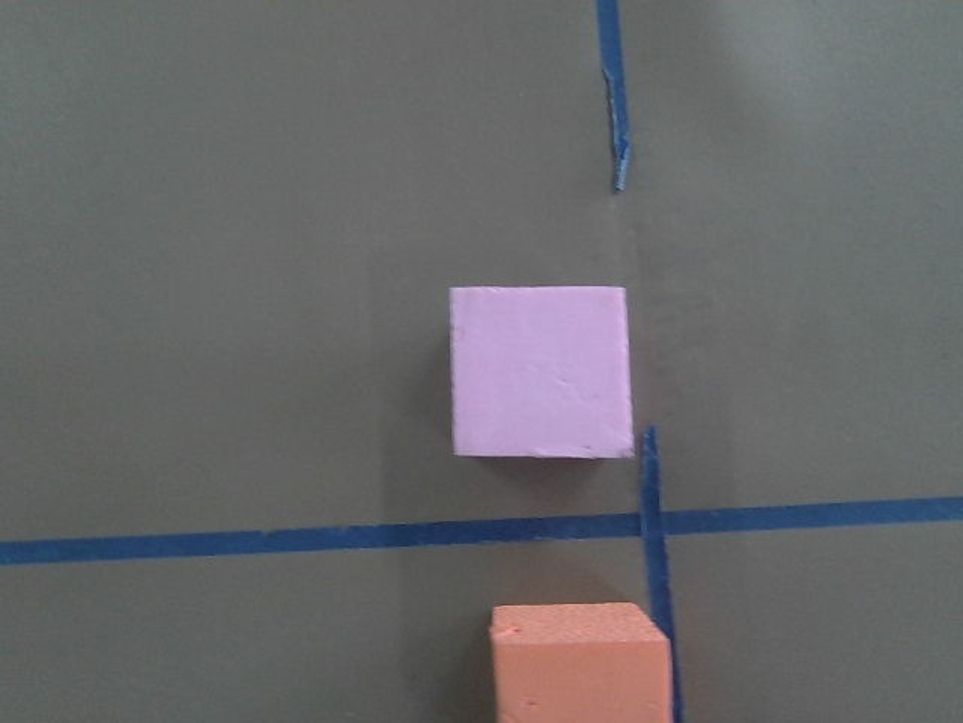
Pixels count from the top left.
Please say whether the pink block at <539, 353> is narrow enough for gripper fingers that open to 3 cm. No
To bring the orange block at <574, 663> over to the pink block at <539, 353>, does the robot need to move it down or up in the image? up
